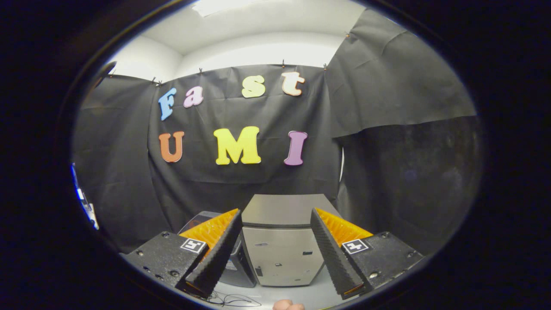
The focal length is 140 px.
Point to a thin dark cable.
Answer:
(232, 299)

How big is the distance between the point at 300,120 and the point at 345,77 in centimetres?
39.0

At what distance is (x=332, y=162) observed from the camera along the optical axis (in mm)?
702

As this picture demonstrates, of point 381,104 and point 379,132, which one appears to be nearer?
point 381,104

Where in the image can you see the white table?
(310,295)

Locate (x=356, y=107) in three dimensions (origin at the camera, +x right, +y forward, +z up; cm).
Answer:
(36.2, 54.3, 26.6)

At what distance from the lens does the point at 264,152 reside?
0.68m

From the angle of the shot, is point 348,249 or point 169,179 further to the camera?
point 169,179

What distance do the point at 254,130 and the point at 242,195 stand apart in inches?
15.40

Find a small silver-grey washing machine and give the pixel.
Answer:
[282,258]

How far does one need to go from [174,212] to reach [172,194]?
16.2cm

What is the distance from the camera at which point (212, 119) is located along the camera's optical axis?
65.2 centimetres

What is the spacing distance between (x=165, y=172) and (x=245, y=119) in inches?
26.31

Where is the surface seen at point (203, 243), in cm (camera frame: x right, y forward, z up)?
(-5.1, 6.3, -6.6)

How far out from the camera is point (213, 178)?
2.222ft

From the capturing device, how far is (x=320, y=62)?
25.28 inches

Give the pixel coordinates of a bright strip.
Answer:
(84, 202)

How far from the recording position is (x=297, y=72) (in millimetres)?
648

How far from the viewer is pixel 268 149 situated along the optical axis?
26.72 inches

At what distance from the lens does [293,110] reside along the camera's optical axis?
0.67 meters
